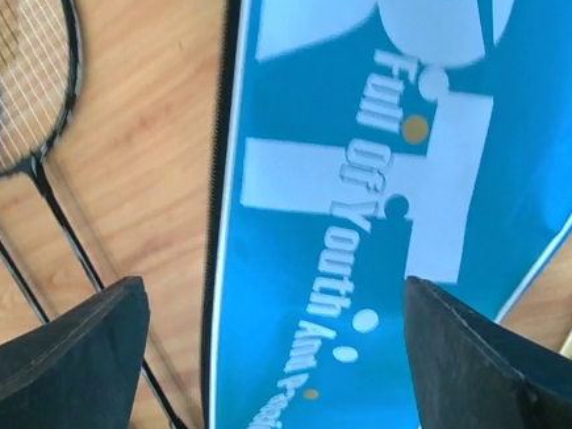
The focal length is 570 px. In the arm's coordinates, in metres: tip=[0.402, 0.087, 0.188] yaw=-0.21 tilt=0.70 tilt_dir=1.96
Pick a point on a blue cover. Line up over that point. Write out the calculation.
Blue cover: pixel (463, 51)
Where the gripper would land: (365, 202)
Offset right in the picture ≈ 0.031 m
Offset up in the picture ≈ 0.060 m
Picture right, in the arm's axes = (cos(yaw), sin(yaw)) = (cos(-0.21), sin(-0.21)) = (0.978, -0.208)
Picture up, in the arm's axes = (-sin(yaw), cos(yaw)) = (0.208, 0.978)
Move = offset right * picture right + offset up * picture up = 0.031 * (0.978, -0.208) + 0.060 * (0.208, 0.978) = (0.043, 0.052) m
Target = tip + move = (0.402, 0.087) + (0.043, 0.052) = (0.445, 0.139) m
Distance to move = sqrt(0.043^2 + 0.052^2) = 0.067 m
Already lined up (within 0.02 m)? 0.067 >= 0.02, so no
